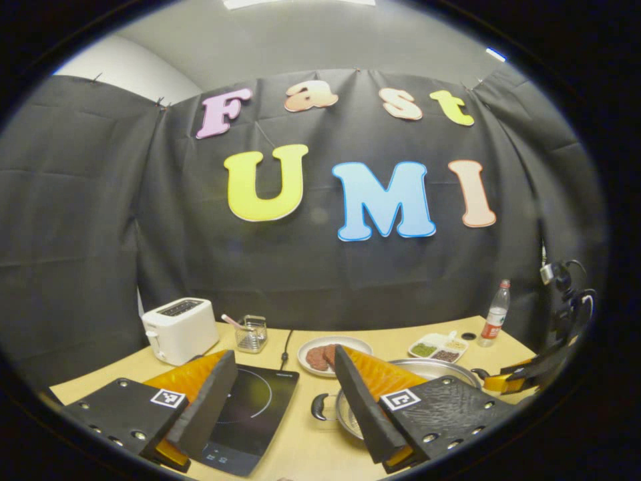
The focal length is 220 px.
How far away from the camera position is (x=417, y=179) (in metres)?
0.74

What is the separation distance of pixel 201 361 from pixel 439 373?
0.49m

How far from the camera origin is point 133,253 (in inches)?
28.65

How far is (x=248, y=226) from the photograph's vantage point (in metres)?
0.78

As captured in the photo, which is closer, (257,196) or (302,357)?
(302,357)

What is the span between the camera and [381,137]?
0.76 metres

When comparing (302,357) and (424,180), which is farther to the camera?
(424,180)

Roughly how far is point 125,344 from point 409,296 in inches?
49.83

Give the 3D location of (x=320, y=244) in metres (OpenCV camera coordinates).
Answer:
(-0.001, 0.018, 0.769)

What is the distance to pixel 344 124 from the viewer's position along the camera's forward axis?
76.4 centimetres

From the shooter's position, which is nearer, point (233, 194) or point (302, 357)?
point (302, 357)

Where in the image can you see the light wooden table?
(321, 454)

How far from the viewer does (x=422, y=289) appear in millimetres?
747

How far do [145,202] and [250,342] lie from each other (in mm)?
927

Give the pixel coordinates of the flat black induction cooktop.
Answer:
(251, 415)

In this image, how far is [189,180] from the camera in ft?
2.62

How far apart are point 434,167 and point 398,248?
413mm

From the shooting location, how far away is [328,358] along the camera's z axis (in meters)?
0.50

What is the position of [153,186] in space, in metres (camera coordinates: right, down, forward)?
(-0.831, -0.323, 0.805)
